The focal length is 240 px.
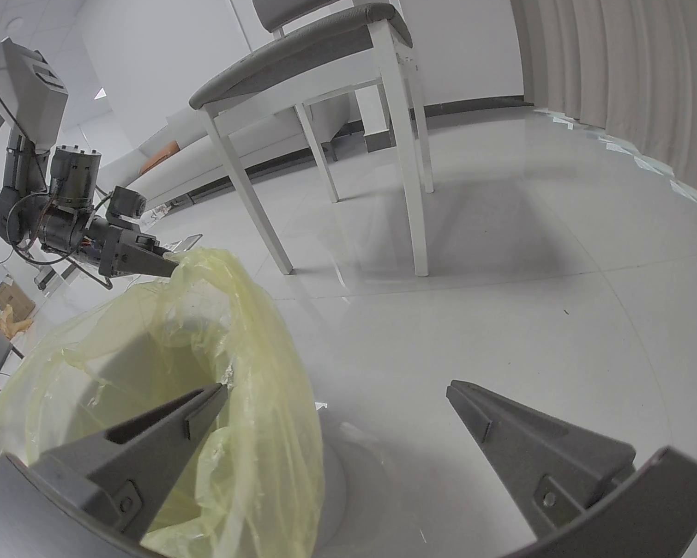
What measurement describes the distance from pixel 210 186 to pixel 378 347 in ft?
6.096

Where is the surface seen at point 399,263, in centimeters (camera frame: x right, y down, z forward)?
(10.9, -3.3, 50.6)

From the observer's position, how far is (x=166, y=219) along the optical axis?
163.8 centimetres

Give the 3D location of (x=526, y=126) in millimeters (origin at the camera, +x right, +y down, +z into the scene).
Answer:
(1003, -819, 990)

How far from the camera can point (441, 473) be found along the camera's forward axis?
0.225 metres

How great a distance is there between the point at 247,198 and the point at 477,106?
1.970 m

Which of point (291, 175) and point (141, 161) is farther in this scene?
point (141, 161)

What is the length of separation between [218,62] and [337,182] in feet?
5.870

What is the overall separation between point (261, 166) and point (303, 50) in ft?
4.758

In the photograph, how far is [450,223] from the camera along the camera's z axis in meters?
0.556

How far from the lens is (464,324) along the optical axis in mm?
361

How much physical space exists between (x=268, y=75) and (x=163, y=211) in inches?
94.35

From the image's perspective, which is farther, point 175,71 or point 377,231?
point 175,71

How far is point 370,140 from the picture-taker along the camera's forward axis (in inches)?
45.49

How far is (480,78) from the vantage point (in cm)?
129.4

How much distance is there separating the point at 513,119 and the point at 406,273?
149.4 centimetres

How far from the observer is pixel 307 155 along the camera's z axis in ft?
4.675

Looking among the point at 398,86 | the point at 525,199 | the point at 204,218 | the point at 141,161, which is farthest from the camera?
the point at 141,161

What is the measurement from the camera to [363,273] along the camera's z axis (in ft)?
1.693

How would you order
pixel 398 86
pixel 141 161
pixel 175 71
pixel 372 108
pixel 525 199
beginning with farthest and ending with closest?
pixel 141 161 → pixel 175 71 → pixel 372 108 → pixel 525 199 → pixel 398 86

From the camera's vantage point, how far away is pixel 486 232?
1.636 ft

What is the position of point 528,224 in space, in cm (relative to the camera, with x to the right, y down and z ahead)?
(42.1, -12.1, 47.3)
